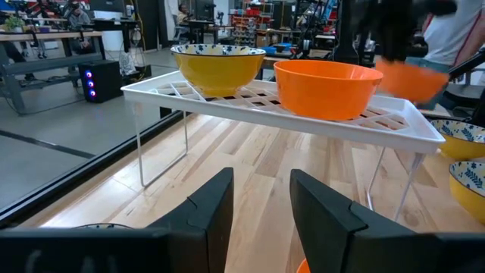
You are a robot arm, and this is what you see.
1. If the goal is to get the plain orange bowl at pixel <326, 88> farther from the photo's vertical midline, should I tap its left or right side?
left
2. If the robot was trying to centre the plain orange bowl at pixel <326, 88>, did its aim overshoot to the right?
no
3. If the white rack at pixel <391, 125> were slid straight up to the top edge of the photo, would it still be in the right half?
yes
